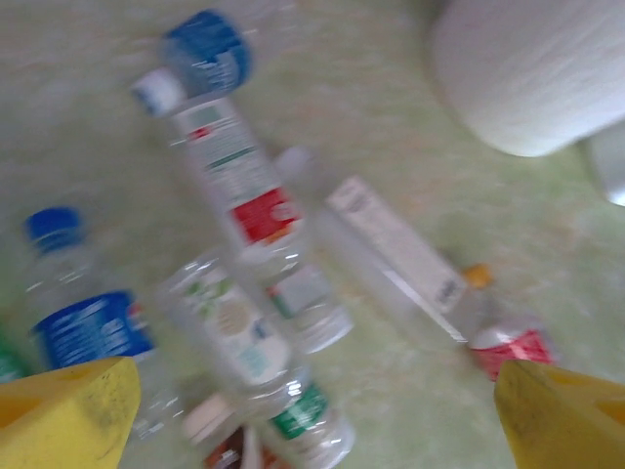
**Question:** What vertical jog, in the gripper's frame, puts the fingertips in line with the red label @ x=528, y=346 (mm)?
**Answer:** It's 153 mm down.

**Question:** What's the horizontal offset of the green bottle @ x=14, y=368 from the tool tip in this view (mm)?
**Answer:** Probably 169 mm to the left.

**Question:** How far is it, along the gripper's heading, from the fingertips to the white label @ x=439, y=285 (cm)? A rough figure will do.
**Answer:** Roughly 17 cm.

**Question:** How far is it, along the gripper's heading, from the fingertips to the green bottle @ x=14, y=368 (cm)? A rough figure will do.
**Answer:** Around 8 cm to go.

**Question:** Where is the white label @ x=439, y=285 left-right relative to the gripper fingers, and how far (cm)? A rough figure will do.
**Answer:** It's 9 cm to the right.

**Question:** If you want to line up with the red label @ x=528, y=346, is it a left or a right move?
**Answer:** That's right.

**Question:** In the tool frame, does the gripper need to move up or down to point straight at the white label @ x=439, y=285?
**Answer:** Move down.

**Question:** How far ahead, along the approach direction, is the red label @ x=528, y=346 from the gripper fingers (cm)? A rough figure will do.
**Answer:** 16 cm ahead.

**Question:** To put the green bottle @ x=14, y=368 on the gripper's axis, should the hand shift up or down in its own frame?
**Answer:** It's down.

